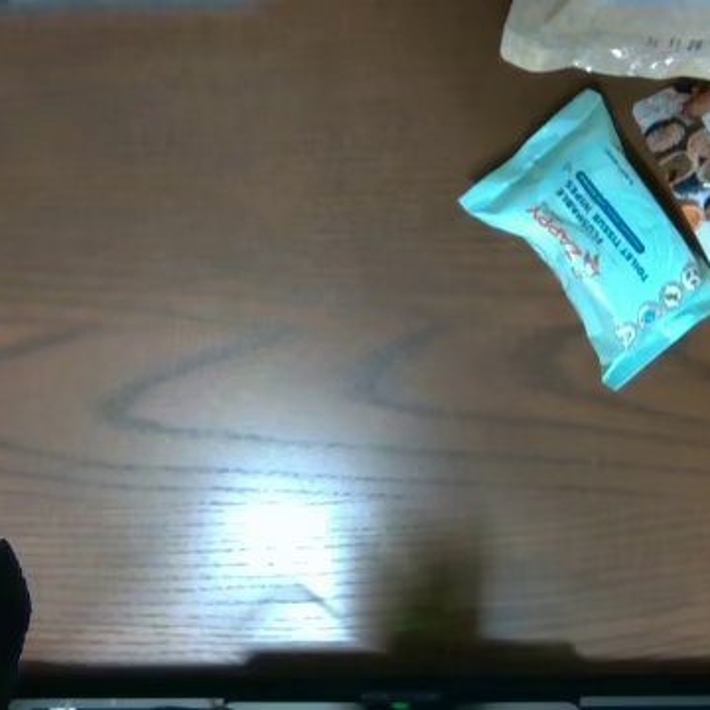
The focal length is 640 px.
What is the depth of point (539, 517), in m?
0.363
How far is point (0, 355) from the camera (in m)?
0.350
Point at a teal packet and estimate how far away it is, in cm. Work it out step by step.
Location: (565, 196)
Endpoints: (526, 145), (682, 336)
Size in the image = √((682 - 526)² + (336 - 145)²) = 247 px
True size ≈ 12.3 cm
Depth = focal length · true size / size in the image = 640 · 12.3 / 247 = 31.9 cm
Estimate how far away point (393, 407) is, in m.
0.354
